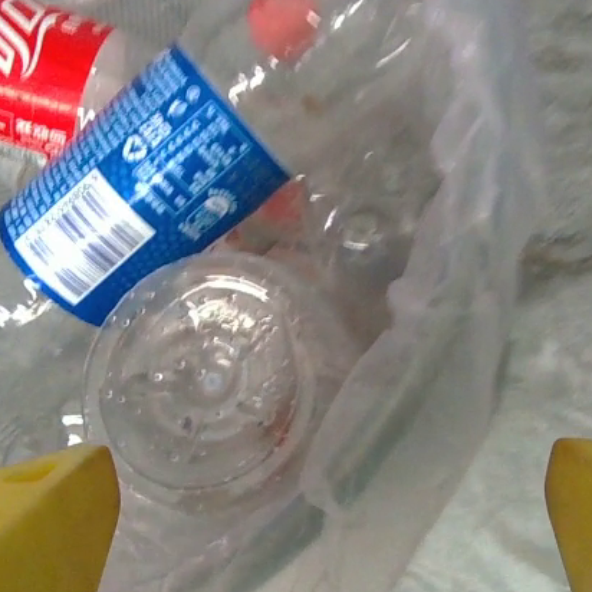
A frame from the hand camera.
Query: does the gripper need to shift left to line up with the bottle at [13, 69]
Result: Yes
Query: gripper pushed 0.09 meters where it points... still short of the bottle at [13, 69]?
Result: Yes
